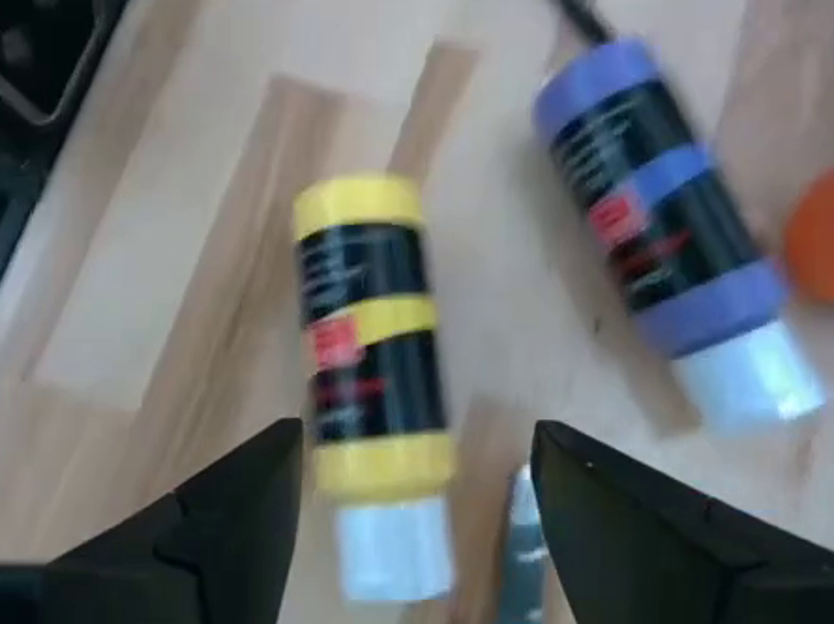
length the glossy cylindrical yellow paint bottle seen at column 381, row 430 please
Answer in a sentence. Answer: The longest side of the glossy cylindrical yellow paint bottle seen at column 381, row 430 is approximately 0.099 meters.
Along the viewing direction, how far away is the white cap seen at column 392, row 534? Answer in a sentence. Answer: The distance between the lens and the white cap seen at column 392, row 534 is 0.139 meters.
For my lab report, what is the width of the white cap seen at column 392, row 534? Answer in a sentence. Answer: The white cap seen at column 392, row 534 is roughly 0.025 meters across.
